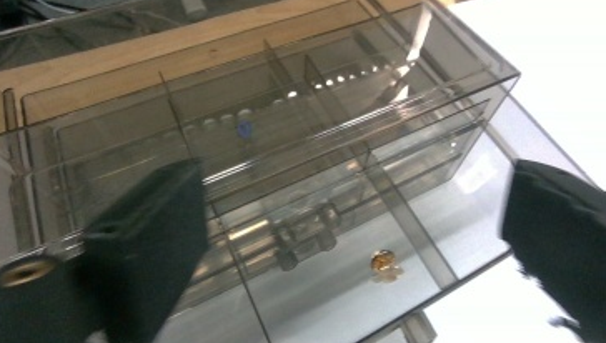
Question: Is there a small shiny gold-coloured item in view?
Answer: Yes, there is one.

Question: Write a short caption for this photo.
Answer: Robot gripper over a smoky see-through organizer

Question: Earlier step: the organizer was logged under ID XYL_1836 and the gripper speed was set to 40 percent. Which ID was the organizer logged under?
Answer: The organizer was logged under ID XYL_1836.

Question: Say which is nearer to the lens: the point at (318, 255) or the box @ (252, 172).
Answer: The point at (318, 255) and the box @ (252, 172) differ in depth, and the closer of them is the box @ (252, 172).

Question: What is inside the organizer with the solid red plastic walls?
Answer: The organizer's walls are see-through smoky grey, not solid red.

